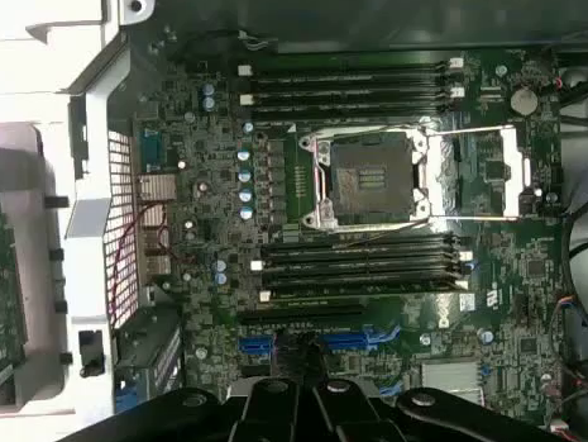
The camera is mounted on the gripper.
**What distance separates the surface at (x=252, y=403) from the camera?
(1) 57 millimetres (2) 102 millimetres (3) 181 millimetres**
(2)

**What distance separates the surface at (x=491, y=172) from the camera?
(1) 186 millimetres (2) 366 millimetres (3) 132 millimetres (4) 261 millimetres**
(2)

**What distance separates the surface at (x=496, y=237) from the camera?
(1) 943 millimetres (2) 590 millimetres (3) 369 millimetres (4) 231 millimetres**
(3)

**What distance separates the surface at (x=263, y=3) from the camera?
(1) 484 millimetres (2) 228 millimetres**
(2)

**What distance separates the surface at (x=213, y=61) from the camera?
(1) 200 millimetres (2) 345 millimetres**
(2)

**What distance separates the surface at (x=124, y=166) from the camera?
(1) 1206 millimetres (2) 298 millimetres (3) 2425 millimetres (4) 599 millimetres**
(2)

